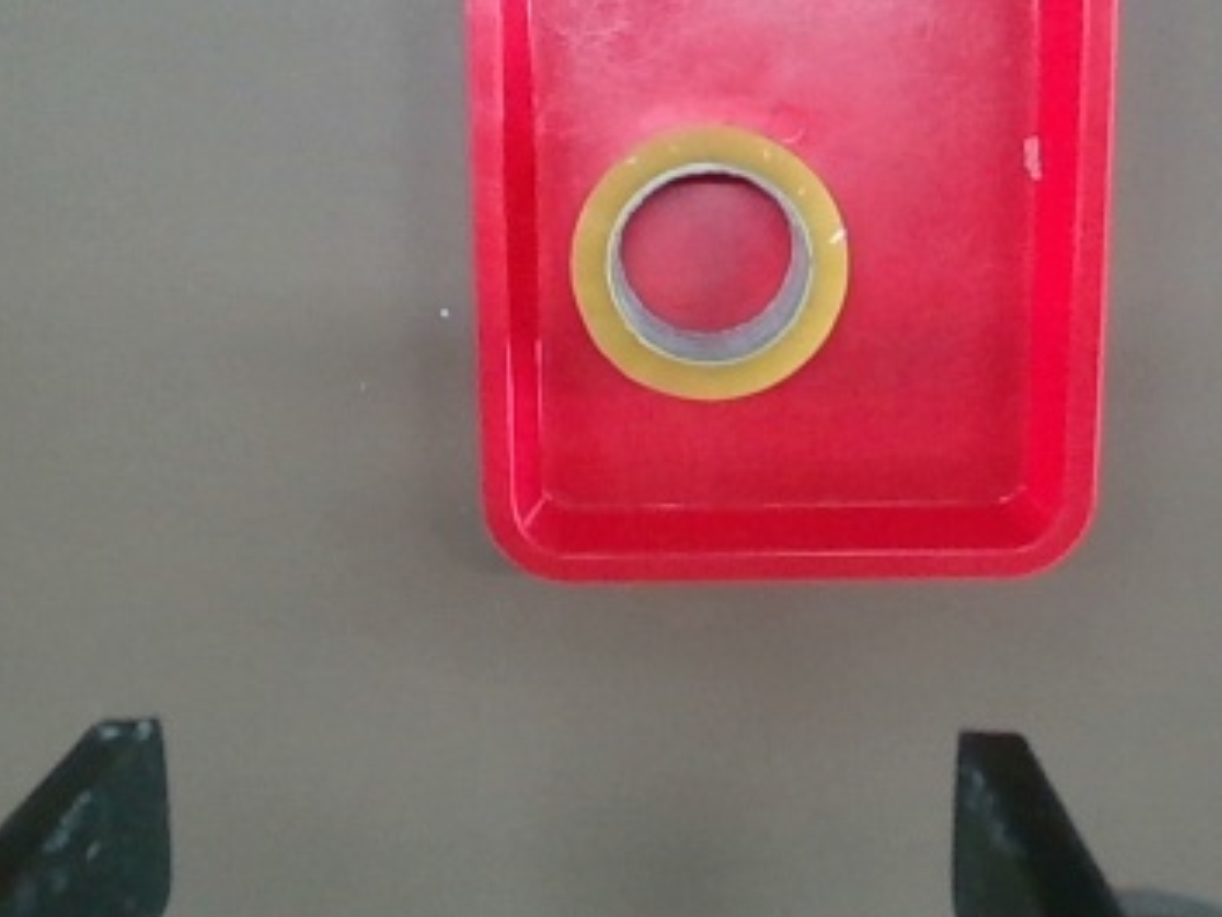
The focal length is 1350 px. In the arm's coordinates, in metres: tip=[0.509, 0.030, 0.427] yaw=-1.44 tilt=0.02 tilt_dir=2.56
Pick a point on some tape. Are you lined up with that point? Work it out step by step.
Tape: at (723, 366)
Going straight down, the gripper lands at: (640, 280)
Offset right in the image ≈ 0.034 m
Offset up in the image ≈ -0.030 m
Image right, in the arm's axes = (cos(yaw), sin(yaw)) = (cos(-1.44), sin(-1.44)) = (0.130, -0.991)
Image up, in the arm's axes = (-sin(yaw), cos(yaw)) = (0.991, 0.130)
Move = offset right × image right + offset up × image up = 0.034 × (0.130, -0.991) + (-0.030) × (0.991, 0.130) = (-0.025, -0.038) m
Goal = tip + move = (0.509, 0.030) + (-0.025, -0.038) = (0.484, -0.008) m
Length of the move = √((-0.025)² + (-0.038)²) = 0.045 m
Lined up (within 0.02 m)? 0.045 ≥ 0.02, so no
